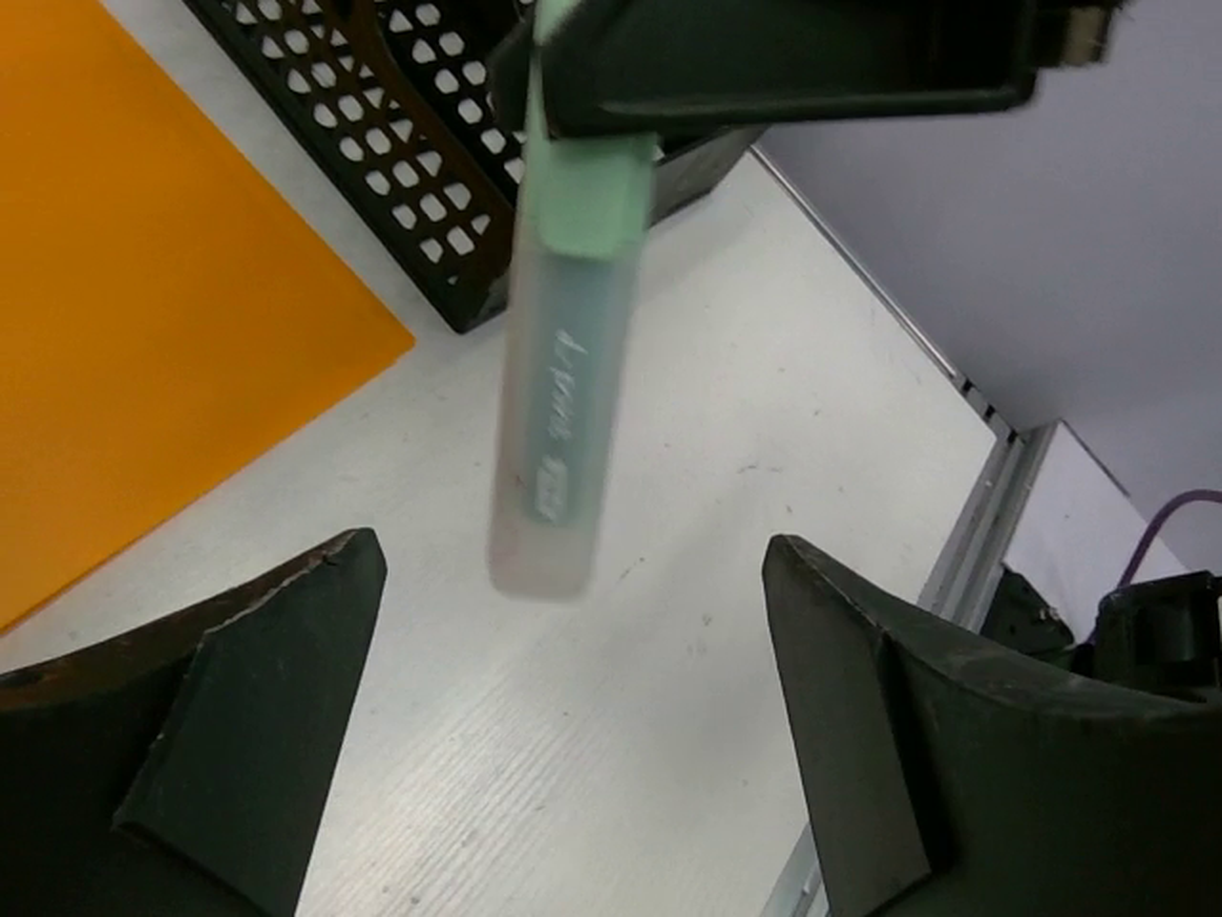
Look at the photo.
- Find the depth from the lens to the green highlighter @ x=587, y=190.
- Roughly 12.7 centimetres
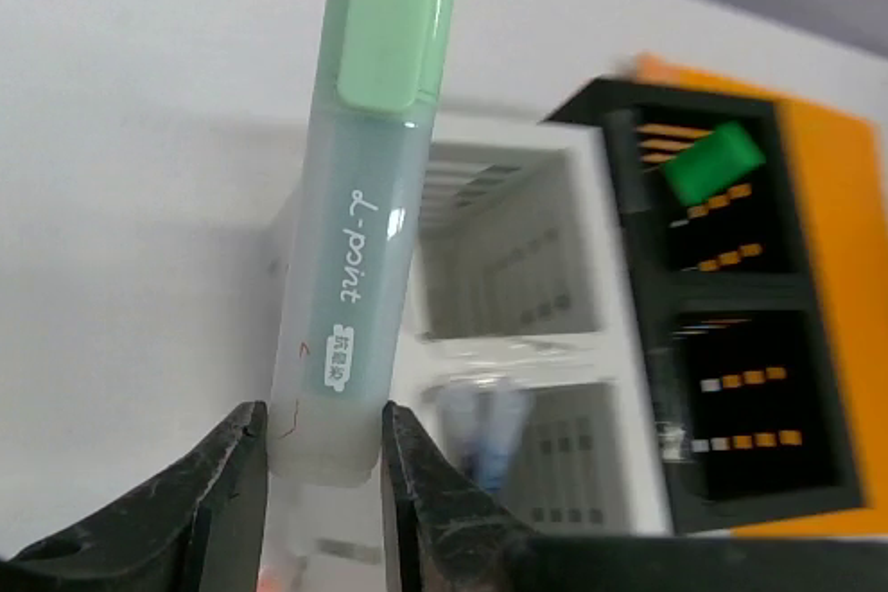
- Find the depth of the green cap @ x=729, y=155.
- Roughly 31.4 centimetres
